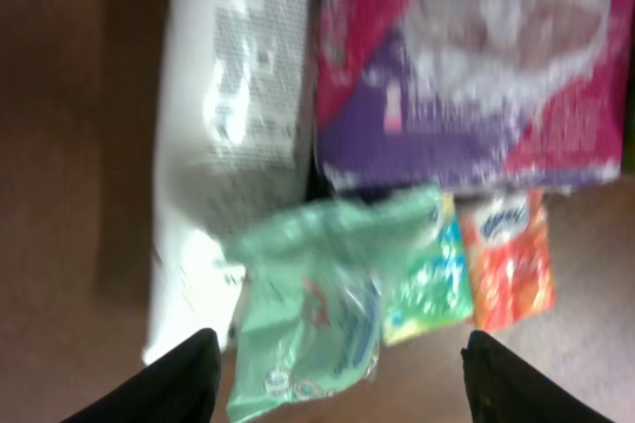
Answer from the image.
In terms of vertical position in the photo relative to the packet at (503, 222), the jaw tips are further down.
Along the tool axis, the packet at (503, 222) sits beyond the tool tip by 11.0 cm.
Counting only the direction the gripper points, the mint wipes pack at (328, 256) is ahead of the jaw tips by 5.4 cm.
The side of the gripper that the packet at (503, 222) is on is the right.
